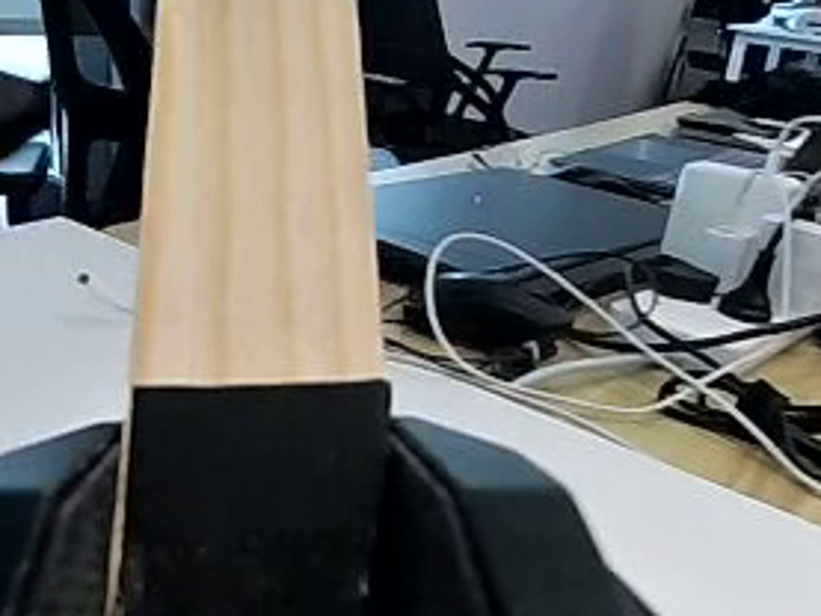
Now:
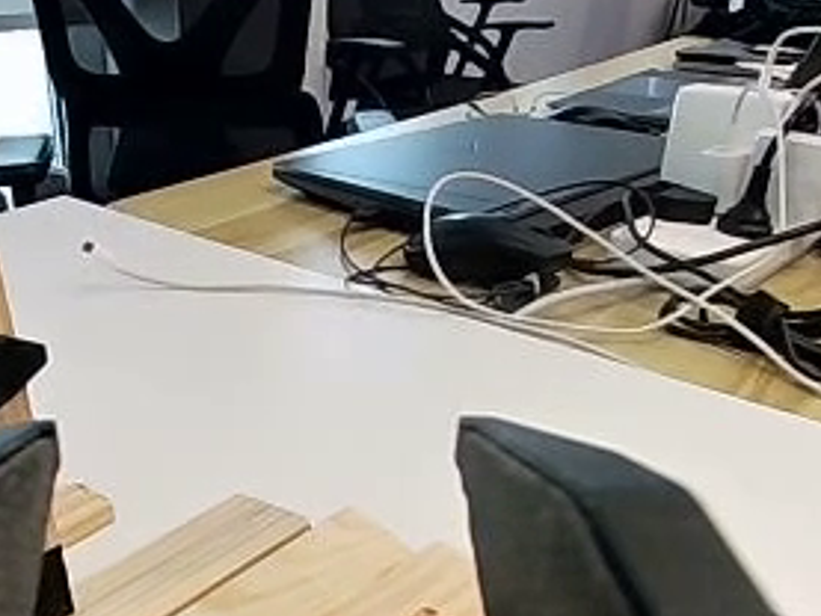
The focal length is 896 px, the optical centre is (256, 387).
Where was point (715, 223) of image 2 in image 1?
[716, 304]
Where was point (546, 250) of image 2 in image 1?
[546, 318]
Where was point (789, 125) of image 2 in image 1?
[796, 213]
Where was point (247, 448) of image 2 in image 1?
hidden
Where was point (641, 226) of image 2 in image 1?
[643, 301]
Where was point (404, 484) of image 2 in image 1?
hidden
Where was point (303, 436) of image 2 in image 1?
hidden
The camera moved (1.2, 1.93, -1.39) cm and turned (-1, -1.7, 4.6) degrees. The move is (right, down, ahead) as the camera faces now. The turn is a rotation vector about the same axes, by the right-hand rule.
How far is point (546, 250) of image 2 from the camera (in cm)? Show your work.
Same point in image 1: (546, 318)
Lens distortion: small
With the camera's turn undone = (546, 318) rotated by (1, 1.7, -4.6) degrees = (569, 277)
Shift in y = 277 − 250 = 27 px
Pixels from centre = 277 − 387 = -110 px
Depth = (focal length × move down − pixels from centre × move ahead) ÷ shift = (896 × 1.93 − (-110) × (-1.39)) ÷ 27 = (1729.28 − 152.9) ÷ 27 = 1576.38 ÷ 27 = 58.4 cm
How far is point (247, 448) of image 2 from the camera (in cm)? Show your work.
Same point in image 1: hidden, so can't triangulate
Estimated depth ≈ 41.3 cm
